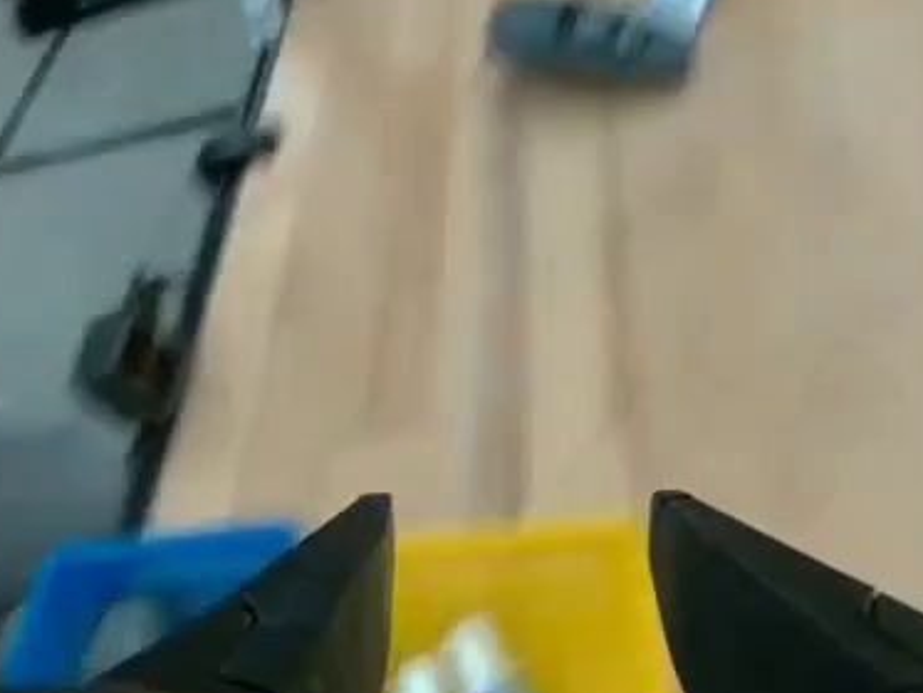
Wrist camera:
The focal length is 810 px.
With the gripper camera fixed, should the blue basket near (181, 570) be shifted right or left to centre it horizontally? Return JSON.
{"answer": "right"}

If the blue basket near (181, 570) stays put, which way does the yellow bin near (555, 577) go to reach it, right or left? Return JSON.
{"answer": "left"}

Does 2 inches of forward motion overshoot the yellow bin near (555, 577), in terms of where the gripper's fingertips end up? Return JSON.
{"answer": false}

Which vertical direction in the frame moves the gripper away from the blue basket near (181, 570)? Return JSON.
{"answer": "up"}

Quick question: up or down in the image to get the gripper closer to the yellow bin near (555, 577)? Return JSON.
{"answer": "down"}

